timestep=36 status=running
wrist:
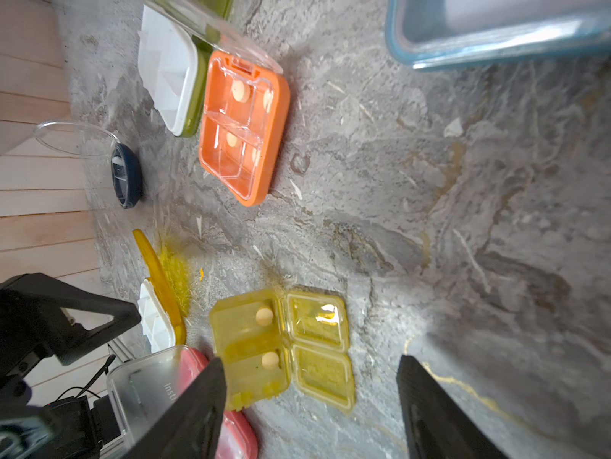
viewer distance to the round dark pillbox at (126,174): 0.306 m
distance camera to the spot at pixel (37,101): 0.573 m
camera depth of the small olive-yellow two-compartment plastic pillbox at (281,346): 0.162 m
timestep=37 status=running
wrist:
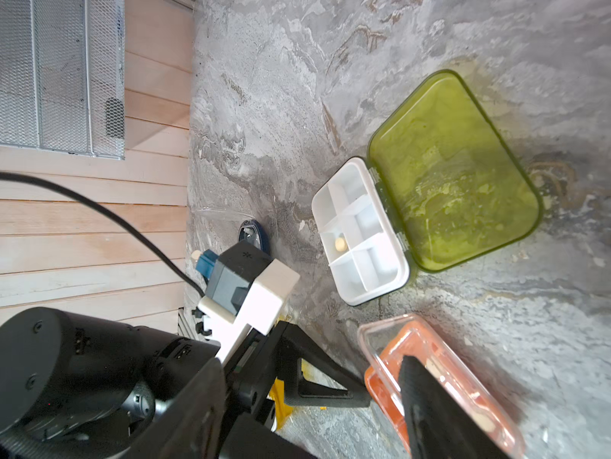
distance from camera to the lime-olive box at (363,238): 0.184 m
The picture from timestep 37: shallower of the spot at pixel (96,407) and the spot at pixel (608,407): The spot at pixel (608,407)
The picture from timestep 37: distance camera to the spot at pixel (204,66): 0.522 m
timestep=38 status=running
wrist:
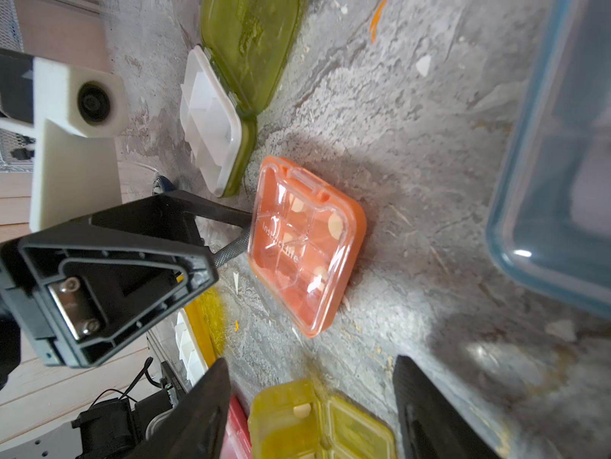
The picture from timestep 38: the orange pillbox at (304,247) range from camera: 0.131 m
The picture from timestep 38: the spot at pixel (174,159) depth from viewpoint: 0.313 m
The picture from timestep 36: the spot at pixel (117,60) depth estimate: 0.326 m
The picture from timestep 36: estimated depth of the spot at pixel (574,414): 0.078 m
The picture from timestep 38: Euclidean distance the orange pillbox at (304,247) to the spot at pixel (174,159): 0.255 m
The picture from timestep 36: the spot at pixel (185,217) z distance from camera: 0.252 m
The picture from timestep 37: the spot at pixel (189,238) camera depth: 0.646 m
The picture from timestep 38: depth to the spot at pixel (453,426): 0.061 m
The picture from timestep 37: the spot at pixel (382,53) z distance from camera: 0.187 m
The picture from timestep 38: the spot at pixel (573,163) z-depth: 0.064 m
